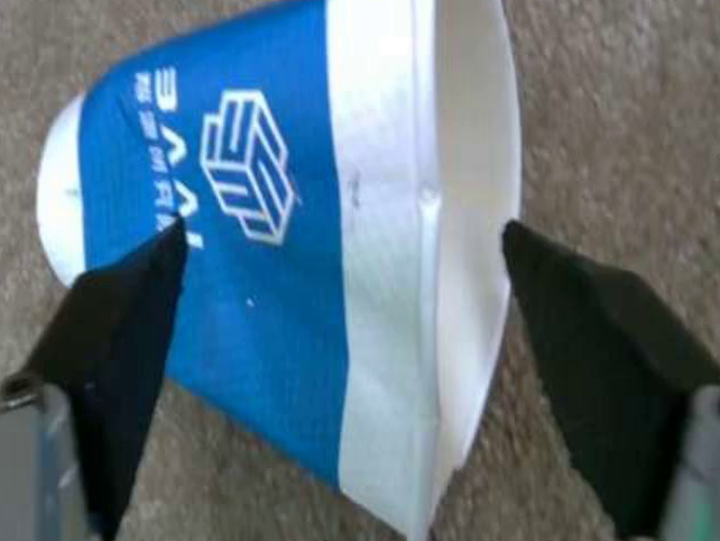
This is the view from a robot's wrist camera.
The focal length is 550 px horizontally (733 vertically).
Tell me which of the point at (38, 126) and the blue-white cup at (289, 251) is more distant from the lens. point at (38, 126)
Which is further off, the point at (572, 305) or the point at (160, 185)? point at (160, 185)
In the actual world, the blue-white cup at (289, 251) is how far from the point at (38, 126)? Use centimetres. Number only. 19.9
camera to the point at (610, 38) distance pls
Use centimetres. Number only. 19.3
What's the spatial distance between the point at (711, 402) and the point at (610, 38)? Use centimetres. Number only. 13.7
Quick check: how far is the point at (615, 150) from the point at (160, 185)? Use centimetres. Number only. 14.2
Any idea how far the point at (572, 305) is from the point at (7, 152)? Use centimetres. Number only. 27.4
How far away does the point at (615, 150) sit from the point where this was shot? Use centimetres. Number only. 18.4
